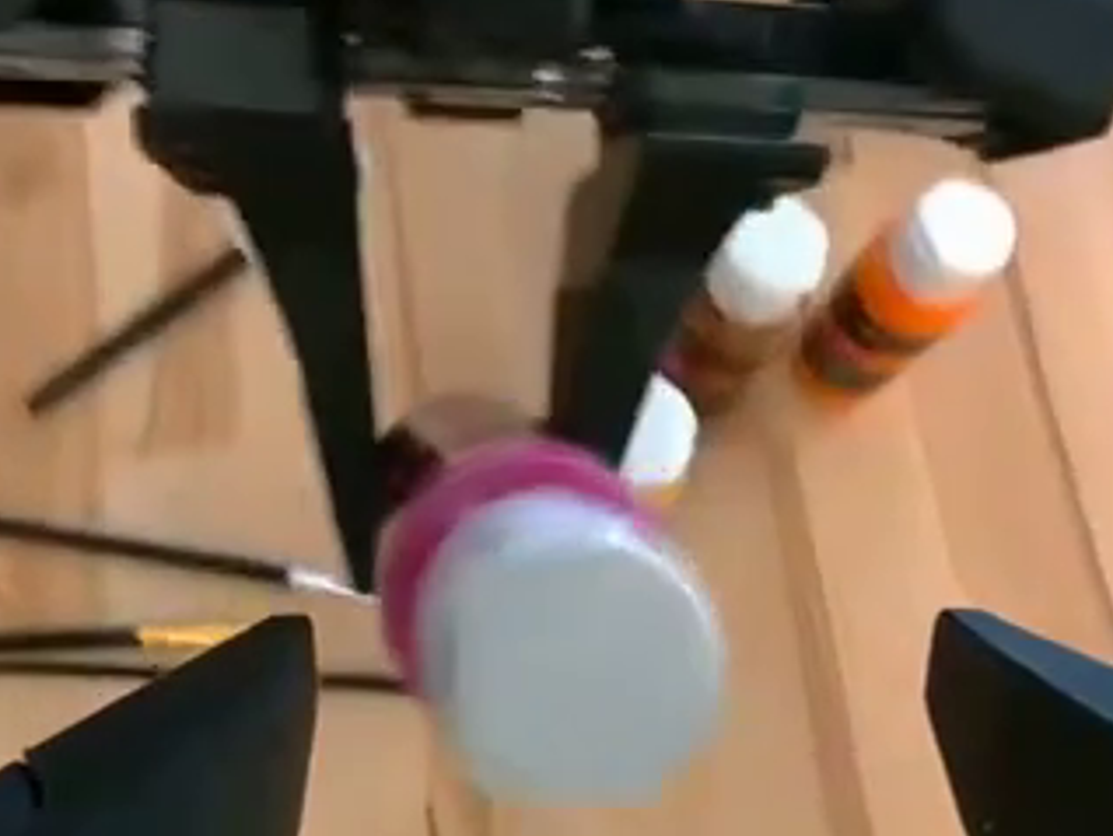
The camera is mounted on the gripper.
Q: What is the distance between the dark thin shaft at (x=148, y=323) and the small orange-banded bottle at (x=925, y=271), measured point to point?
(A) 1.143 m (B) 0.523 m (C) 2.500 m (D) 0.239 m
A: (D)
